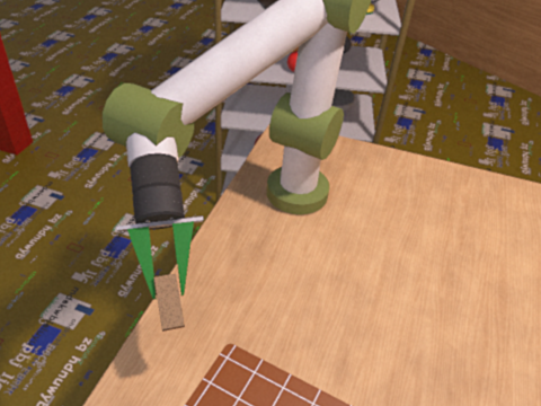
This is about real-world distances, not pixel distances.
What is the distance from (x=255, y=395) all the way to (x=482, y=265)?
0.489 m

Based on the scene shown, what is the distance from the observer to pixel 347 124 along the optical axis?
1704 mm

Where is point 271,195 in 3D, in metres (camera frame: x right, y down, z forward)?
(0.001, -0.015, 1.014)

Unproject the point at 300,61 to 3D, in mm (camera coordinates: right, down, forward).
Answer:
(49, -235, 851)

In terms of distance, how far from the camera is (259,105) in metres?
1.762

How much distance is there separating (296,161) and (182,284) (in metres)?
0.363

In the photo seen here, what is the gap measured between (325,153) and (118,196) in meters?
1.184

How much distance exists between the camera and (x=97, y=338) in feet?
4.729

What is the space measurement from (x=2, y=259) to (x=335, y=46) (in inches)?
53.27

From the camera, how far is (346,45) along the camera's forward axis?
1654mm

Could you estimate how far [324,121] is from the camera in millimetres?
884

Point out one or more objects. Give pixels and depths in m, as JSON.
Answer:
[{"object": "box", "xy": [169, 302], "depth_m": 0.679}]

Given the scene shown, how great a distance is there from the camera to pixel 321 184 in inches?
40.56

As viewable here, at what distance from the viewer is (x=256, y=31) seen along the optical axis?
2.499 feet

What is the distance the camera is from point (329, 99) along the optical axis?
88.7 cm
